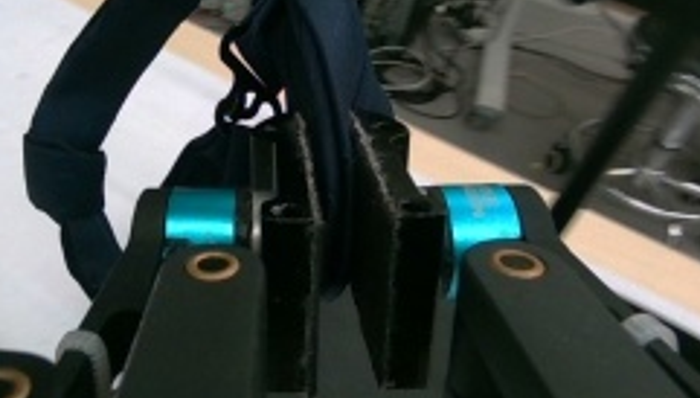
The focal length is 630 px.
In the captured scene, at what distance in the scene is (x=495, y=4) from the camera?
81.26 inches

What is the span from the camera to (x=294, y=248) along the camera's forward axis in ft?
0.258

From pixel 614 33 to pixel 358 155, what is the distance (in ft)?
7.837

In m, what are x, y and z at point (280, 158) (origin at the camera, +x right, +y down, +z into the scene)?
(-0.010, -0.006, 0.091)

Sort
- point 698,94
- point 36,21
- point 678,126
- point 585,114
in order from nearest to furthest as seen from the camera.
point 36,21 < point 698,94 < point 678,126 < point 585,114

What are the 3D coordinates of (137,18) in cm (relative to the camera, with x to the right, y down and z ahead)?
(-3.8, -3.2, 10.7)

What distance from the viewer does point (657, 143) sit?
1623mm

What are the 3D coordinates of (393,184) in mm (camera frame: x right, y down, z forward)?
(5, -2, 83)

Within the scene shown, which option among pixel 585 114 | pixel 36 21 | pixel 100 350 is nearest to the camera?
pixel 100 350

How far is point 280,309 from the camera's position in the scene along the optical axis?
3.18 inches

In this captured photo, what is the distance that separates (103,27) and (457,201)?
0.071 metres

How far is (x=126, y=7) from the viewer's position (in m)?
0.106

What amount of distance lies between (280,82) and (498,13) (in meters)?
2.010

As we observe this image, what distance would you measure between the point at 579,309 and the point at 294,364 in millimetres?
36

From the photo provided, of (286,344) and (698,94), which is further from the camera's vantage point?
(698,94)

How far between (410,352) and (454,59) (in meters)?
1.886

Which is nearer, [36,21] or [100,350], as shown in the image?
[100,350]

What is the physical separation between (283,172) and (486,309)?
0.112 ft

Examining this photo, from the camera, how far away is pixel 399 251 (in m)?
0.078

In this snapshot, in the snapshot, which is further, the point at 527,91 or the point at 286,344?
the point at 527,91

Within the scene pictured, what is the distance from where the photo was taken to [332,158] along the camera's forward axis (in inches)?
3.70

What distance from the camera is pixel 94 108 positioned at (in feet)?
0.382

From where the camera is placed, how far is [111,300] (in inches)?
2.61
